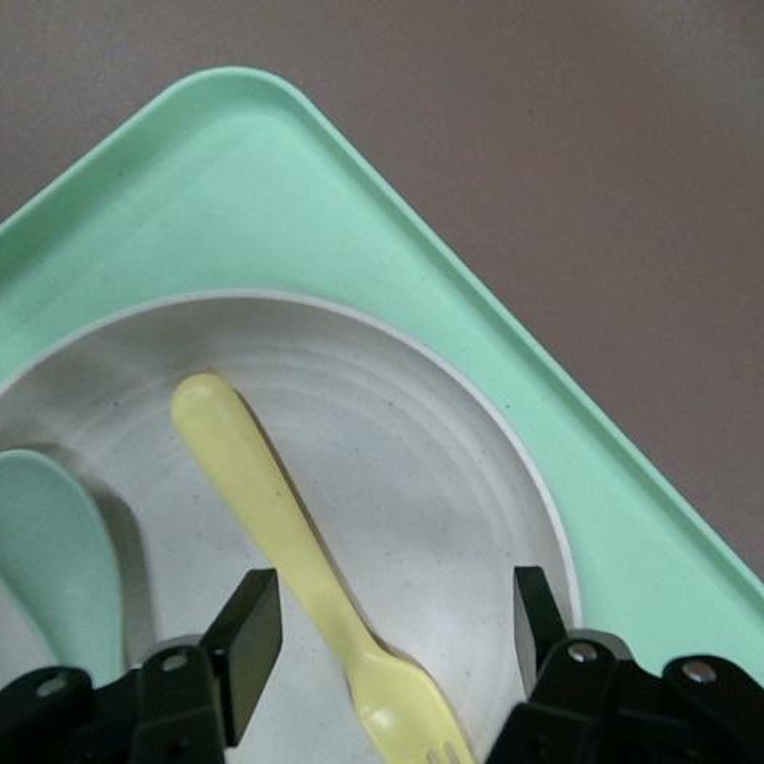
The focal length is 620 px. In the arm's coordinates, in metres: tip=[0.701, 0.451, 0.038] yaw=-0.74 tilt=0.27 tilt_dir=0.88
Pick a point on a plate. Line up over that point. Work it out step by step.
Plate: at (405, 463)
Where the gripper would land: (405, 586)
Error right in the picture: about 0.000 m
Error up in the picture: about 0.039 m
Picture right, in the arm's axes = (cos(yaw), sin(yaw)) = (cos(-0.74), sin(-0.74)) = (0.738, -0.674)
Picture up, in the arm's axes = (-sin(yaw), cos(yaw)) = (0.674, 0.738)
Move = error right * picture right + error up * picture up = 0.000 * (0.738, -0.674) + 0.039 * (0.674, 0.738) = (0.026, 0.029) m
Target = tip + move = (0.701, 0.451) + (0.026, 0.029) = (0.727, 0.480) m
Distance to move = sqrt(0.026^2 + 0.029^2) = 0.039 m
Lined up already (within 0.02 m)? 0.039 >= 0.02, so no
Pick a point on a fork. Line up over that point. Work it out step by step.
Fork: at (301, 567)
Where the gripper would land: (405, 586)
Error right in the picture: about -0.033 m
Error up in the picture: about 0.006 m
Picture right, in the arm's axes = (cos(yaw), sin(yaw)) = (cos(-0.74), sin(-0.74)) = (0.738, -0.674)
Picture up, in the arm's axes = (-sin(yaw), cos(yaw)) = (0.674, 0.738)
Move = error right * picture right + error up * picture up = -0.033 * (0.738, -0.674) + 0.006 * (0.674, 0.738) = (-0.020, 0.027) m
Target = tip + move = (0.701, 0.451) + (-0.020, 0.027) = (0.681, 0.478) m
Distance to move = sqrt((-0.020)^2 + 0.027^2) = 0.034 m
Lined up already (within 0.02 m)? 0.034 >= 0.02, so no
